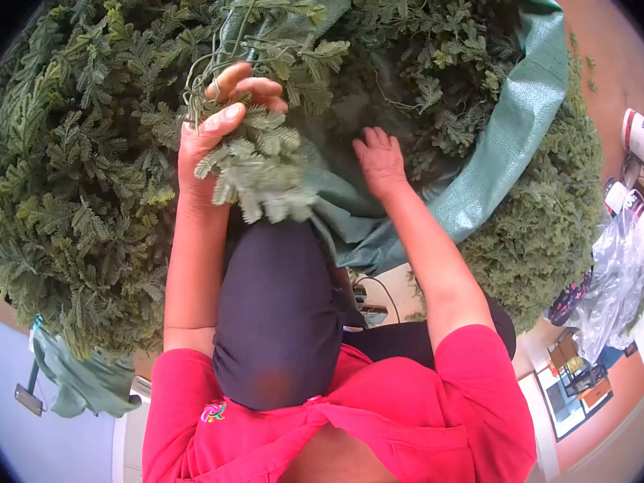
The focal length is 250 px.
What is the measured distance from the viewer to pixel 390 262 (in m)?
0.491

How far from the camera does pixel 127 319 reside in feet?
1.069

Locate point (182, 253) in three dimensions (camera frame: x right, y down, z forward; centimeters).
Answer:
(-15.5, 1.1, 24.3)

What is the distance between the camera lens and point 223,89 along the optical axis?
0.520 ft

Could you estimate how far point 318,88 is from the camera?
24.5 centimetres

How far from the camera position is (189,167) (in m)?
0.191

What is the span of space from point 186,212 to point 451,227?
411 millimetres

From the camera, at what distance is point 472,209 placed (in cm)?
37.2

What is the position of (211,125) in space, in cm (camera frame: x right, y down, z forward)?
(-9.0, -9.5, 17.1)

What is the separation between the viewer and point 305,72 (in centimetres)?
23.0

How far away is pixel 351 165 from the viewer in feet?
1.660

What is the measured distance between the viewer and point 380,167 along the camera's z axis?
409mm

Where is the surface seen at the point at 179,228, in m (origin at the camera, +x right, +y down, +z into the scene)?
(-0.157, -0.016, 0.241)

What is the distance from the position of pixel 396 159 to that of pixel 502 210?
31.3 cm

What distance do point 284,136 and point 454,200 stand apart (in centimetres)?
35.0

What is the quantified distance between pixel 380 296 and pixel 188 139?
87.9 cm
